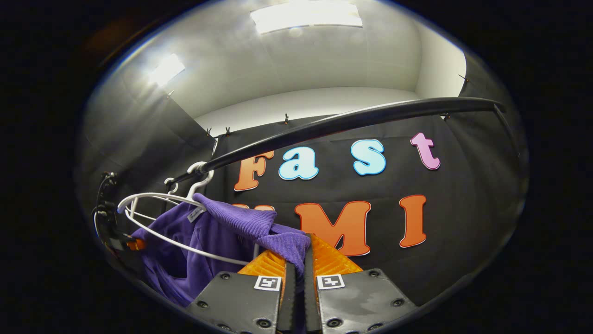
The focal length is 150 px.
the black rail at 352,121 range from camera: 12.3 cm
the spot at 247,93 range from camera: 202.4 cm
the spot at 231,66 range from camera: 147.1 cm
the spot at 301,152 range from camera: 92.1 cm
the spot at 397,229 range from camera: 54.4 cm
